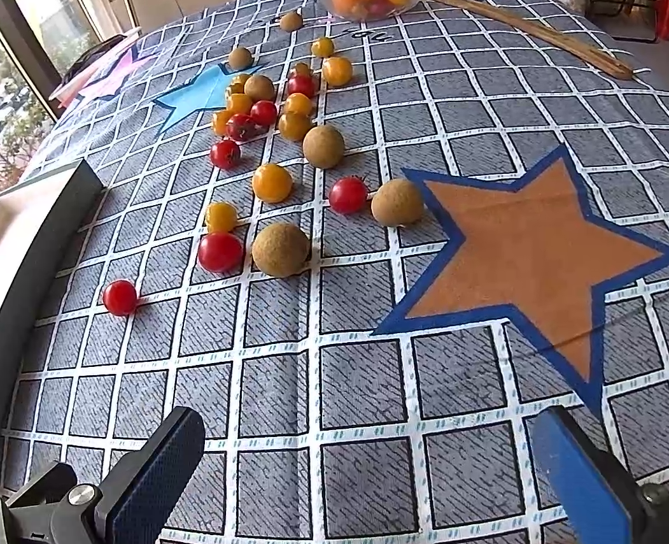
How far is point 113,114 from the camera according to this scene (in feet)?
1.36

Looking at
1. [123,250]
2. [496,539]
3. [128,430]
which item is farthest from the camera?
[123,250]

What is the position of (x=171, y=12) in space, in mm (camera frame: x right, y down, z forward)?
(-748, -1164, 1361)

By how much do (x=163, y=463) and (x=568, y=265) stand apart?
18.0 cm

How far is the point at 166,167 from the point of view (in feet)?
0.96

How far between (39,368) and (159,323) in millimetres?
116

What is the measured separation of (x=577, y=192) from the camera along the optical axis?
0.18 m

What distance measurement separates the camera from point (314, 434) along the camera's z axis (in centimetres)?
14.7

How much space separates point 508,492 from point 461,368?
5.4 centimetres

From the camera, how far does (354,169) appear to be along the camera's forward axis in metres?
0.23

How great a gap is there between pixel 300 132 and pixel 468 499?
0.23 metres

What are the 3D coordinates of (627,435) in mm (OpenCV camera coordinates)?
(114, 63, 112)

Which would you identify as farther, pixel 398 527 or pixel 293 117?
pixel 293 117

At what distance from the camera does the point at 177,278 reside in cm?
21.7

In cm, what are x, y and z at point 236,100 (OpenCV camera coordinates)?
(-8.1, -14.0, 29.2)

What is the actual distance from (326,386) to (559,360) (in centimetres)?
9.8

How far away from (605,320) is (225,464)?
0.18 metres

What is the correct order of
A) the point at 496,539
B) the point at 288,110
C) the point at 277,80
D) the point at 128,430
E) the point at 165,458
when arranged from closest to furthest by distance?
1. the point at 165,458
2. the point at 496,539
3. the point at 128,430
4. the point at 288,110
5. the point at 277,80

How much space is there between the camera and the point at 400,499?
12.5cm

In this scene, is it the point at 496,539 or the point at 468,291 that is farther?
the point at 468,291

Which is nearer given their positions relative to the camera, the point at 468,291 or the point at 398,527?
the point at 398,527

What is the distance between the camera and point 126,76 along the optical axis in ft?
1.66

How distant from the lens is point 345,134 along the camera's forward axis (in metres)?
0.26
